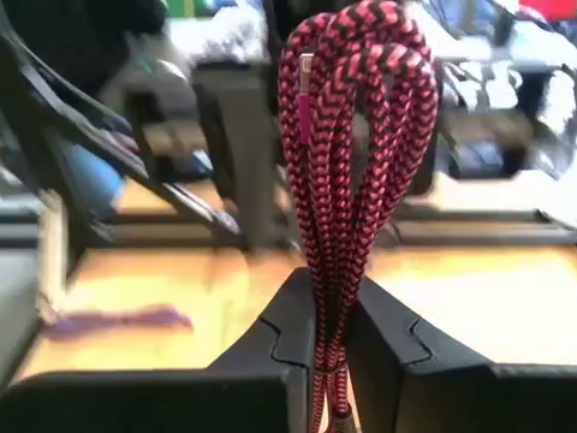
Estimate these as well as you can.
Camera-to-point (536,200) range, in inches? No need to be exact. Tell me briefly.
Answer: Depth: 25 inches.
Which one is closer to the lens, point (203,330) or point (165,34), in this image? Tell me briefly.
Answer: Point (203,330) is closer.
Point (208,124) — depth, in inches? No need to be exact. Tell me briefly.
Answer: Maybe 7 inches.
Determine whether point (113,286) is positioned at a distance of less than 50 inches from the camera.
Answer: Yes
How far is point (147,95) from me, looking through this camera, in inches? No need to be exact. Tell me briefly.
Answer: About 7 inches from the camera.
